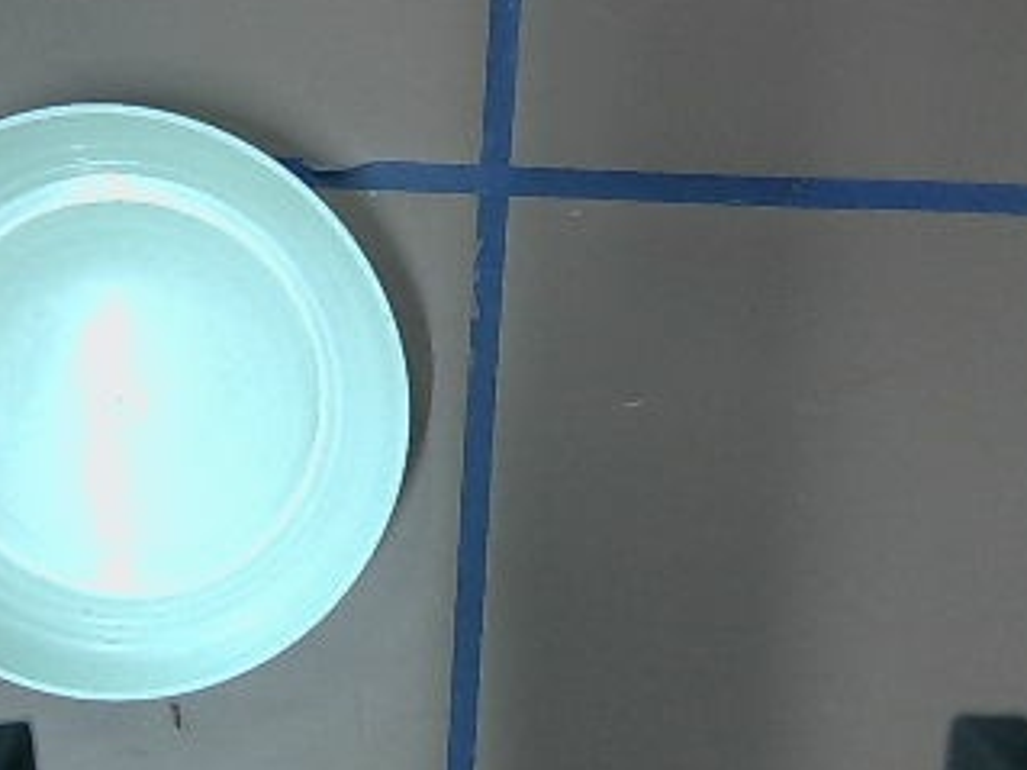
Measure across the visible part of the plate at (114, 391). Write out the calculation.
Actual size ≈ 19.9 cm
Edges: (107, 107), (107, 697)
Size in the image = 697 − 107 = 590 px
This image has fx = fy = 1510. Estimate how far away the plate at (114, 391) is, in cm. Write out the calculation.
Depth = focal length × actual size ÷ size in the image = 1510 × 19.9 ÷ 590 = 50.9 cm
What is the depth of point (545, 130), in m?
0.50
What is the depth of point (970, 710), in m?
0.54
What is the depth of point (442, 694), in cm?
53.2
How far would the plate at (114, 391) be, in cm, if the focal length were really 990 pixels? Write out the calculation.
Depth = focal length × actual size ÷ size in the image = 990 × 19.9 ÷ 590 = 33.4 cm
